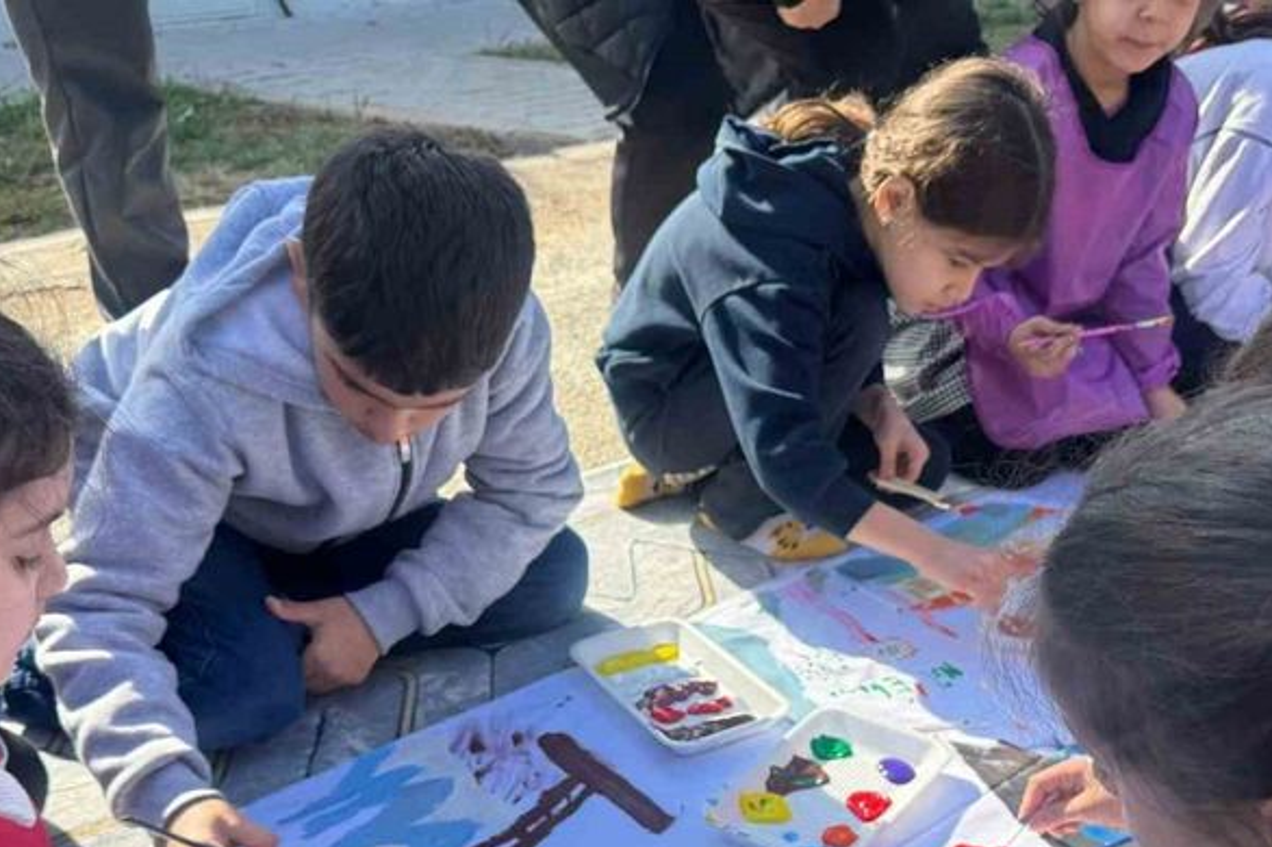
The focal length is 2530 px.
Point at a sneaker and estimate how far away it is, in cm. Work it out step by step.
Location: (791, 541)
Endpoints: (706, 522), (845, 548)
Size in the image = √((845 - 706)² + (548 - 522)²) = 141 px
Actual size ≈ 13.7 cm
Depth = focal length × actual size / size in the image = 2530 × 13.7 / 141 = 245.8 cm
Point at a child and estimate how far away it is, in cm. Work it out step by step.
Location: (304, 476)
Endpoints: (116, 815), (480, 157)
Size in the image = √((480 - 116)² + (815 - 157)²) = 752 px
Actual size ≈ 60.4 cm
Depth = focal length × actual size / size in the image = 2530 × 60.4 / 752 = 203.2 cm
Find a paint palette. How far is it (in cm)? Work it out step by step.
Location: (828, 789)
Endpoints: (723, 830), (945, 746)
Size in the image = √((945 - 723)² + (830 - 746)²) = 237 px
Actual size ≈ 19.0 cm
Depth = focal length × actual size / size in the image = 2530 × 19.0 / 237 = 202.8 cm
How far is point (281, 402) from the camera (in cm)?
203.9
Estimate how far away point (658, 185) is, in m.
2.921
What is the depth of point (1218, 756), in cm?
145.1
